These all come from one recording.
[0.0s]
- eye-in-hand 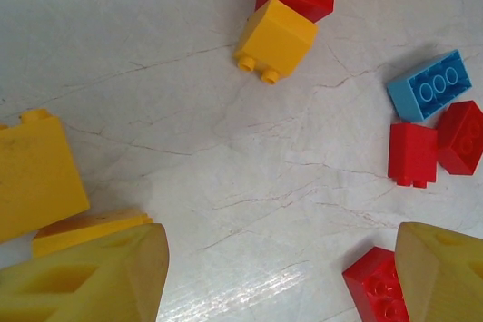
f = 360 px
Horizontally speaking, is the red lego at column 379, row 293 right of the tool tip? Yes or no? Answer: yes
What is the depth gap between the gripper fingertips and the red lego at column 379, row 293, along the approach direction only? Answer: 7.1 cm
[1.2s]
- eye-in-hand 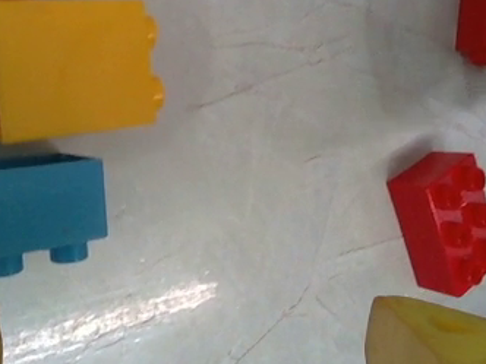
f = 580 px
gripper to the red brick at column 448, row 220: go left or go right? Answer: right
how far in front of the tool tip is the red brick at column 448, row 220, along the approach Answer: 11.0 cm
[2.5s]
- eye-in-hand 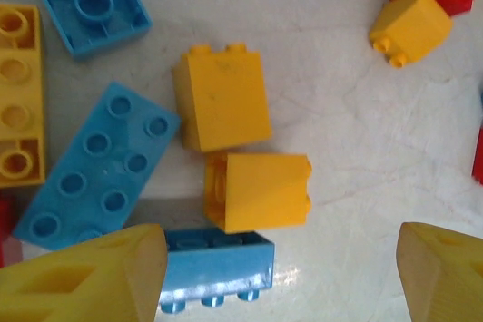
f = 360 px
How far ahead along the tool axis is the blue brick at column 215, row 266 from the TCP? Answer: 3.0 cm
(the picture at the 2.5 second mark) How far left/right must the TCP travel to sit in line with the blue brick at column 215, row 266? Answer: left 2.5 cm
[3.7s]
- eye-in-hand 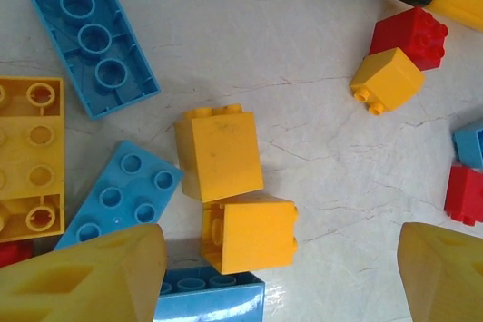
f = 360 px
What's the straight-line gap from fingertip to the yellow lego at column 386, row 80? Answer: 16.7 cm
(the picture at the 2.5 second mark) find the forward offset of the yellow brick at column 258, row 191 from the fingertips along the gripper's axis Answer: 5.1 cm
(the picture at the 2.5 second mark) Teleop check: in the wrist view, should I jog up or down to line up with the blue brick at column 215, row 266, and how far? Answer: down 4.5 cm
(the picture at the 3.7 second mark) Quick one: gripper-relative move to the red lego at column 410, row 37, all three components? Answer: right 8.6 cm, then up 1.2 cm, then forward 15.9 cm
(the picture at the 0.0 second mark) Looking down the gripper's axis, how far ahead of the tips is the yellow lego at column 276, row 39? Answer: 12.0 cm
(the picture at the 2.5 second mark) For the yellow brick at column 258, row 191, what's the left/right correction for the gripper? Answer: left 0.9 cm
